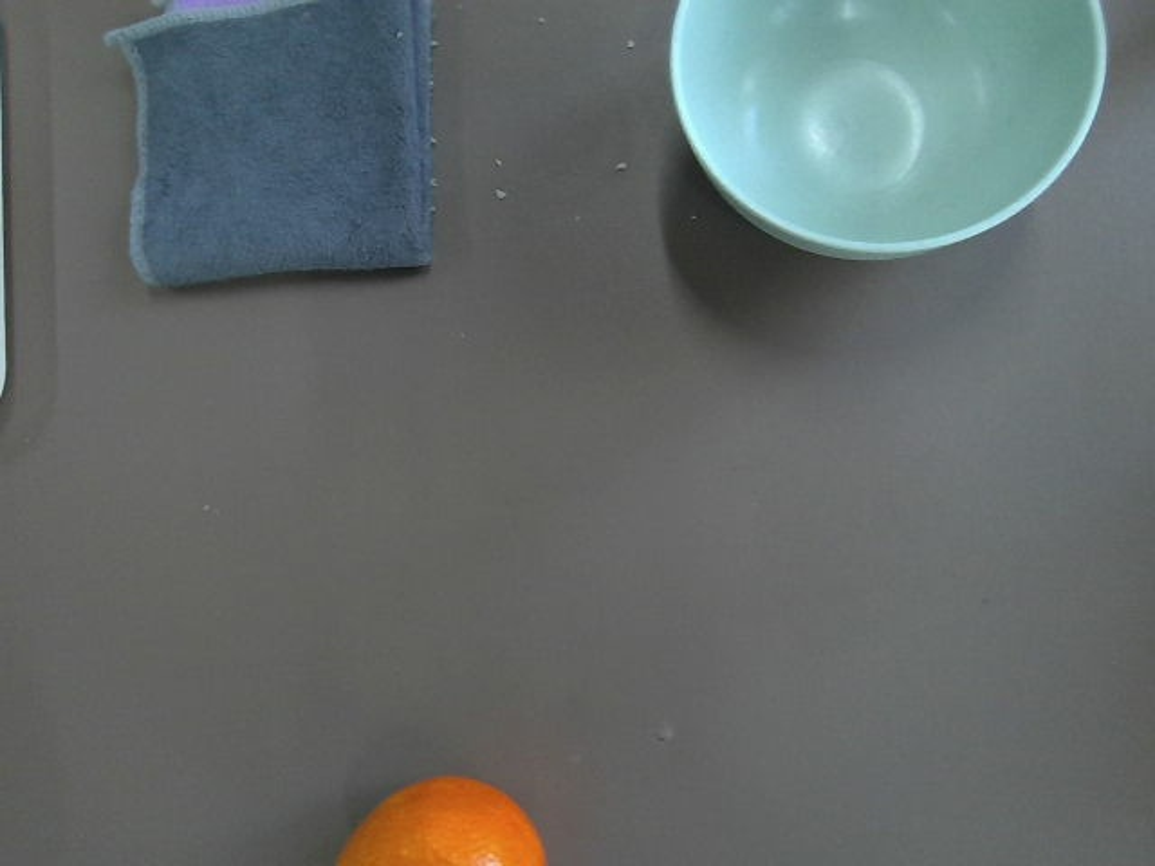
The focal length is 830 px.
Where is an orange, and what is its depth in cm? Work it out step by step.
Pixel: (439, 821)
Edges: (363, 821), (531, 821)
Apparent size = 531 - 363 = 168 px
Physical size ≈ 5.8 cm
Distance = focal length × physical size / apparent size = 830 × 5.8 / 168 = 28.7 cm
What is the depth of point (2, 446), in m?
0.357
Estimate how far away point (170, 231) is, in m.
0.340
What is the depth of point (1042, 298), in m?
0.308
